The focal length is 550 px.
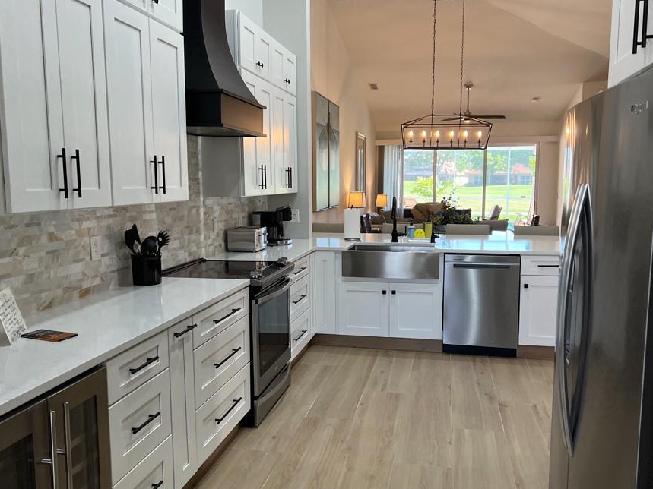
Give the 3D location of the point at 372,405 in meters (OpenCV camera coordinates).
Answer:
(0.30, 1.06, 3.60)

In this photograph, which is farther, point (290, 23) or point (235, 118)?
point (290, 23)

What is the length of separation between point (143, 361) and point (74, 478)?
0.48 m

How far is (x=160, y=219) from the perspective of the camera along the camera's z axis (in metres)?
3.30

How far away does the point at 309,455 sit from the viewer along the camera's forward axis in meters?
2.94

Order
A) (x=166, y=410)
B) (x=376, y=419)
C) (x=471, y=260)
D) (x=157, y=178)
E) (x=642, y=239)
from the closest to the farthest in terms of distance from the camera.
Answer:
(x=642, y=239) → (x=166, y=410) → (x=157, y=178) → (x=376, y=419) → (x=471, y=260)

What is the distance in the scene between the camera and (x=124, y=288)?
2812 mm

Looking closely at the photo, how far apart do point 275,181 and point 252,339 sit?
1664 millimetres

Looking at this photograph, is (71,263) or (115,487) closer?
(115,487)

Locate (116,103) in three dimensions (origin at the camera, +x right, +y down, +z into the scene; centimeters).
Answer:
(-89, -60, 235)

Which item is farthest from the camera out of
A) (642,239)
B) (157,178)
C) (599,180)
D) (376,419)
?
(376,419)

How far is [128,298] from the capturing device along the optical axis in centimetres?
258

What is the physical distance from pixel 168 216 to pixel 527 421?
2.53 metres

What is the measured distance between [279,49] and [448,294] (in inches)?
96.5

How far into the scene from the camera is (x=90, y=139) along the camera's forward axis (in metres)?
2.17

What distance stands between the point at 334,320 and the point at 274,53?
2.27 m

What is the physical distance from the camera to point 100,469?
1789 millimetres

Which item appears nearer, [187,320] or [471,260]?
[187,320]

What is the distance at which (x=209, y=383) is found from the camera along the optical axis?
263 cm

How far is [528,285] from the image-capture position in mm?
4382

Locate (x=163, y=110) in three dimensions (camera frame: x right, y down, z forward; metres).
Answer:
(-0.81, -0.67, 2.74)

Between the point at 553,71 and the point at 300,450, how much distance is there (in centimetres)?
873

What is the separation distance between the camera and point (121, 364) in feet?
6.23
